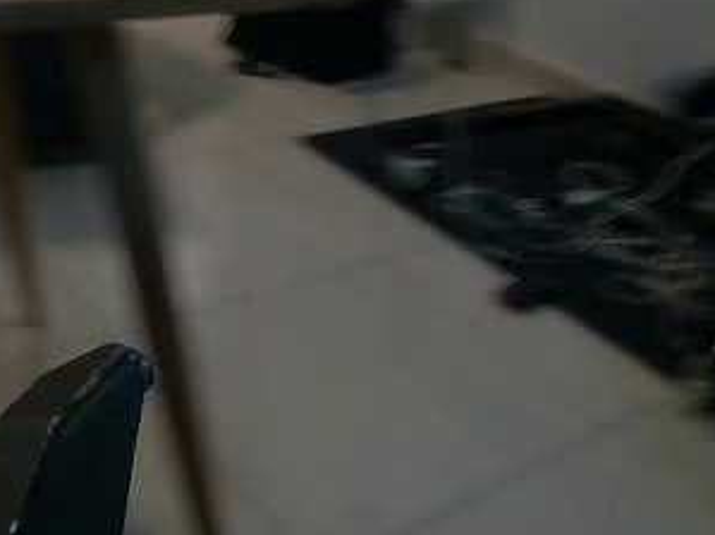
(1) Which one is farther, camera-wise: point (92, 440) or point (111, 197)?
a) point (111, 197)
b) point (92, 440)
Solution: a
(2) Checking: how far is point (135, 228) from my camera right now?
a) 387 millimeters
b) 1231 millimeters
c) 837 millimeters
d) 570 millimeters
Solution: c
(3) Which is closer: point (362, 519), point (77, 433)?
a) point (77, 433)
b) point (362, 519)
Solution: a
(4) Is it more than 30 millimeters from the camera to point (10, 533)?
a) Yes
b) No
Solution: a
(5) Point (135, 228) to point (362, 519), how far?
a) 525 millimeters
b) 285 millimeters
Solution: a
